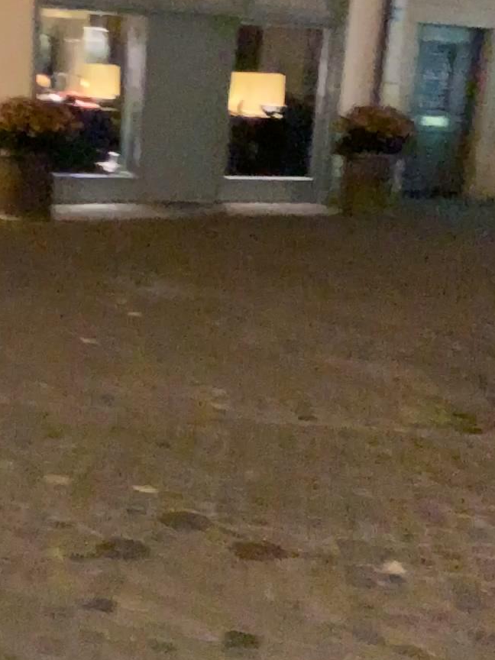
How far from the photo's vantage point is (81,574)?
3430 mm

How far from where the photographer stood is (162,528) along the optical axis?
12.6ft

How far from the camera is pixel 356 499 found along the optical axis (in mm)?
4246

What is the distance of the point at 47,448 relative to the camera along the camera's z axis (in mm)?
4542

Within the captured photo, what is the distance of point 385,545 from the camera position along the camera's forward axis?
12.6ft
